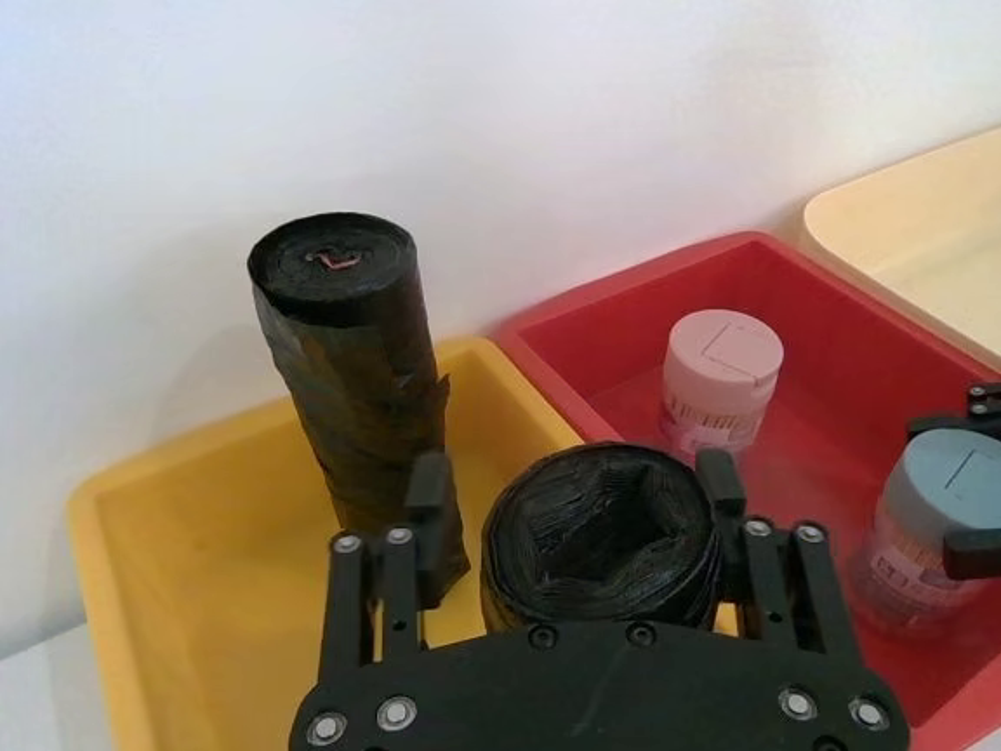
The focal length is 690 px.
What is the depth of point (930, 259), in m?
0.521
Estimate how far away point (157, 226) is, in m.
0.215
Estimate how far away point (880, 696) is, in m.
0.104
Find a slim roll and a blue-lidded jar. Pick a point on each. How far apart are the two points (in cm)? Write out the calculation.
Slim roll: pixel (350, 385), depth ≈ 20.0 cm
Blue-lidded jar: pixel (960, 489), depth ≈ 24.7 cm
Gap in the image plane ≈ 21.0 cm
Depth gap = 24.7 − 20.0 = 4.7 cm
Total distance = √(gap in the image plane² + depth gap²) = √(21.0² + 4.7²) = 21.5 cm
